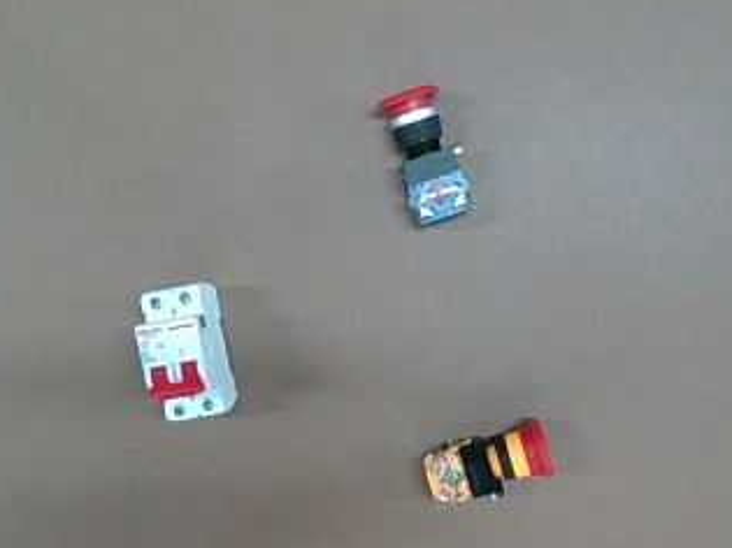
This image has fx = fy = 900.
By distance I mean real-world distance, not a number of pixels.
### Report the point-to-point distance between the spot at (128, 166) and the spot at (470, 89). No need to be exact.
0.21 m

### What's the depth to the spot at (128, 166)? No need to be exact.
0.57 m

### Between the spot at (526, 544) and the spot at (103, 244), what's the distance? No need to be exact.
0.33 m

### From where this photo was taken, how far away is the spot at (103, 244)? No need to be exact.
0.58 m

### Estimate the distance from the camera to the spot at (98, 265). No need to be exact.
0.58 m

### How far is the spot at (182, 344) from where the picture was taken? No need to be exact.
0.51 m

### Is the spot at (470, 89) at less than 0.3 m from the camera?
no

